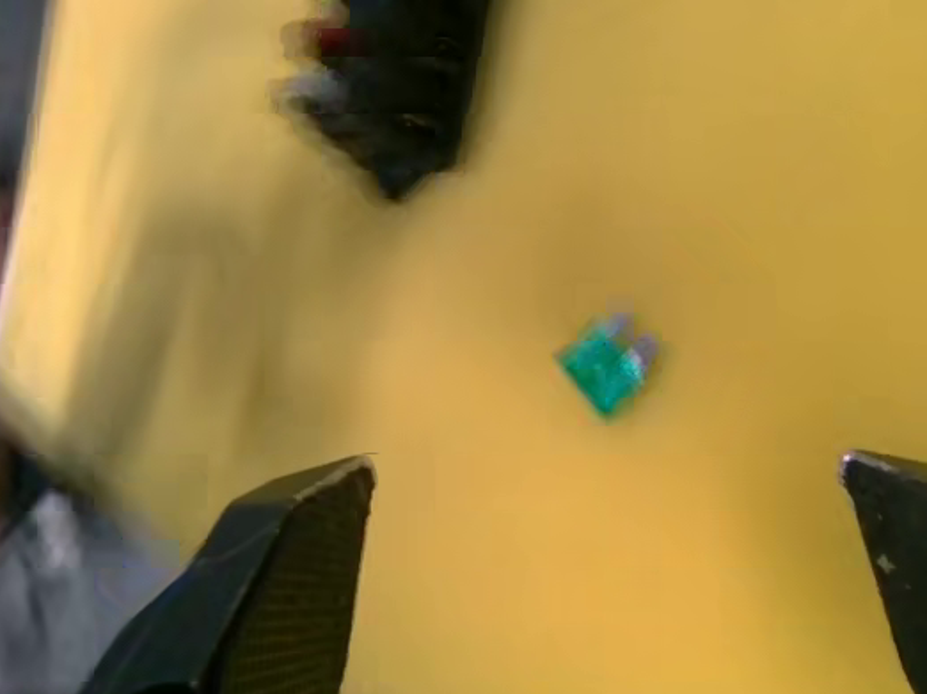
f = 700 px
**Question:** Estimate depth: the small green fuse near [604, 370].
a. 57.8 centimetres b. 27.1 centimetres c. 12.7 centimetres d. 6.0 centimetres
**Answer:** c. 12.7 centimetres

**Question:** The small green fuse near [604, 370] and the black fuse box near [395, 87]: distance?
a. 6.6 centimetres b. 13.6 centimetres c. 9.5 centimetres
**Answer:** c. 9.5 centimetres

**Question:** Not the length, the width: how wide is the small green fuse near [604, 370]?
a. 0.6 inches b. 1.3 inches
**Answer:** a. 0.6 inches

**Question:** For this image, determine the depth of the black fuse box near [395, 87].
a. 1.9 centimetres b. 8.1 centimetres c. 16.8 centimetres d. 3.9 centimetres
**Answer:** c. 16.8 centimetres

